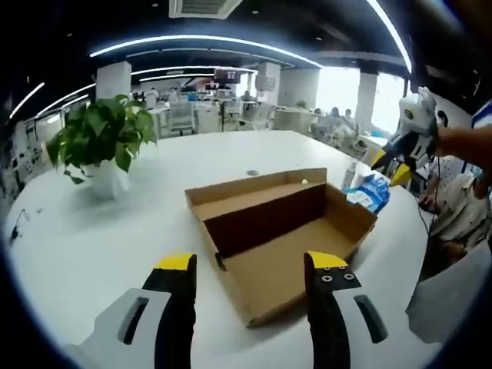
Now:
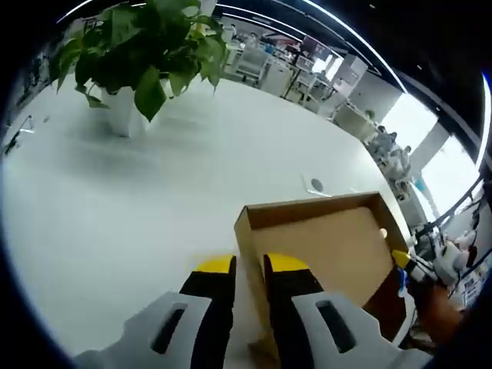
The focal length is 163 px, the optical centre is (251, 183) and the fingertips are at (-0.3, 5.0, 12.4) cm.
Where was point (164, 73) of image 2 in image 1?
[125, 144]
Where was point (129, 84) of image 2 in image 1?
[105, 157]
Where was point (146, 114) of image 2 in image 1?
[125, 170]
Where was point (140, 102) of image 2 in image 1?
[120, 163]
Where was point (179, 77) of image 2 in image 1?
[133, 144]
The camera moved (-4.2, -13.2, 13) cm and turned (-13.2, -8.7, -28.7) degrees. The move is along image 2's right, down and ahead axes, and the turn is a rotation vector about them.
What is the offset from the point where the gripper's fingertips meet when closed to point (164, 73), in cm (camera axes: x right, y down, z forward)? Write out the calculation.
In image 1: (125, 144)
Lens distortion: too large to triangulate
Depth ≈ 17.8 cm
Right of the camera ≈ -13.2 cm
Down from the camera ≈ -16.6 cm
From the fingertips = (right, down, depth) − fingertips = (-13.2, -16.6, 17.8) − (-0.3, 5.0, 12.4) = (-12.9, -21.6, 5.4) cm
Between the fingers? no
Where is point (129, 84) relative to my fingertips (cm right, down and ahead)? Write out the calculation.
In image 1: (105, 157)
Lens distortion: too large to triangulate
Depth ≈ 13.4 cm
Right of the camera ≈ -15.7 cm
Down from the camera ≈ -12.7 cm
From the fingertips = (right, down, depth) − fingertips = (-15.7, -12.7, 13.4) − (-0.3, 5.0, 12.4) = (-15.4, -17.7, 1.0) cm
Between the fingers? no
